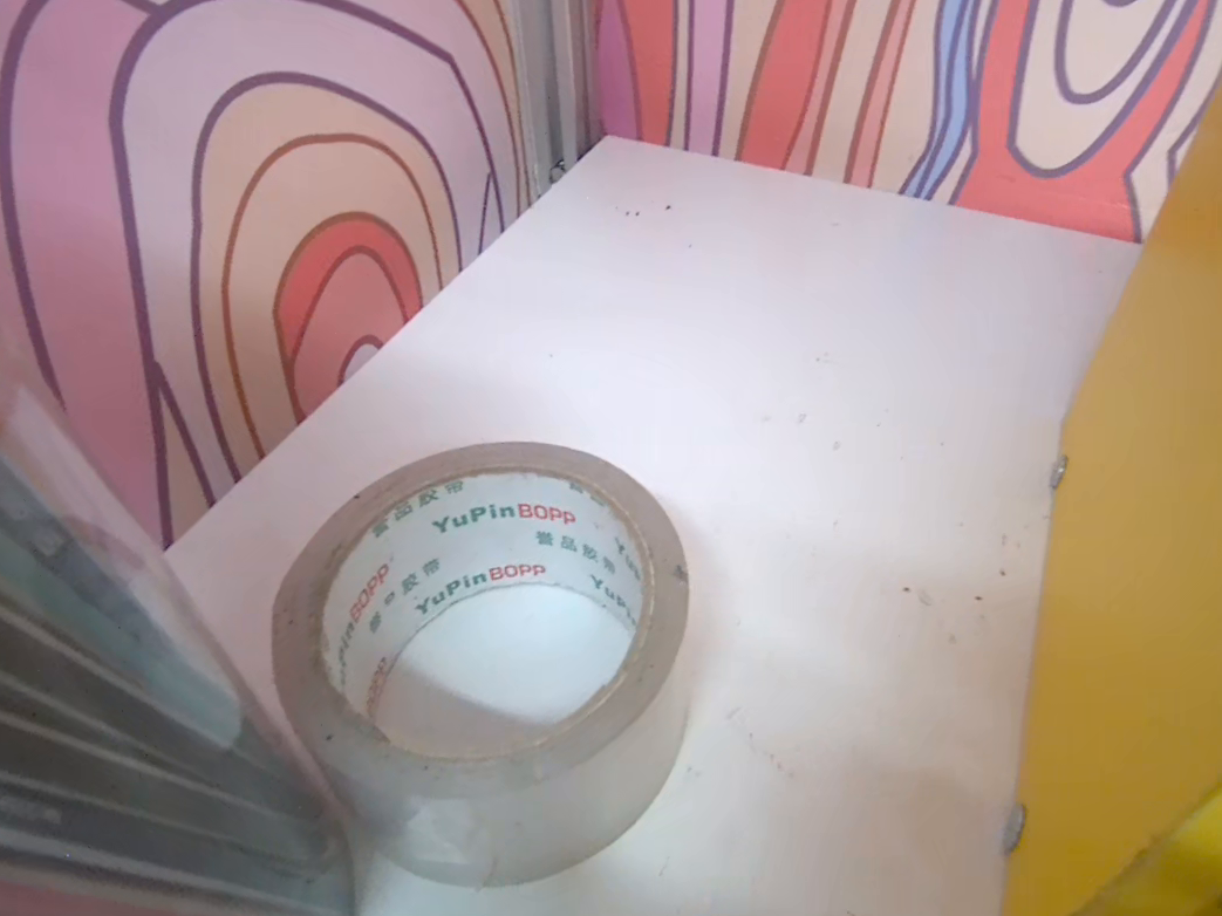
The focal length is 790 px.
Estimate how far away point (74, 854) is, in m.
0.105
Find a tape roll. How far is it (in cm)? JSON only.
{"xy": [479, 520], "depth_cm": 22.2}
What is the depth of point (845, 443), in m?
0.286
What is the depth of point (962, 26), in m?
0.377
